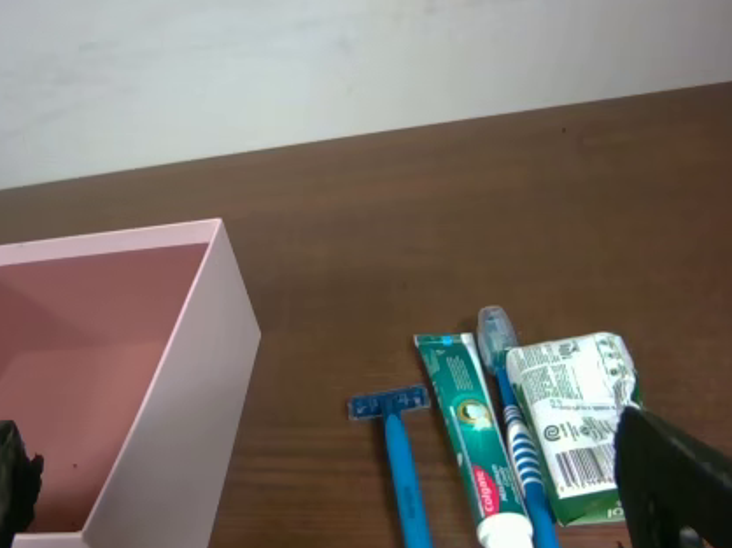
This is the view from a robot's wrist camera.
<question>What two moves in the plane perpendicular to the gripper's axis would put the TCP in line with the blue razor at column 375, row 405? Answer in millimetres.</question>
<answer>right: 40 mm, down: 132 mm</answer>
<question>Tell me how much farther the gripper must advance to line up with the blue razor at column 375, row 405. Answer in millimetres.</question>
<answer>about 167 mm</answer>
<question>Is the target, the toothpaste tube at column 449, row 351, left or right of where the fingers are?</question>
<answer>right</answer>
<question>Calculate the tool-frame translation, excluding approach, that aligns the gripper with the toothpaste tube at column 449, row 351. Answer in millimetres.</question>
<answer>right: 83 mm, down: 114 mm</answer>
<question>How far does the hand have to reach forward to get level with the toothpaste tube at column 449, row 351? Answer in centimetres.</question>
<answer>about 19.1 cm</answer>
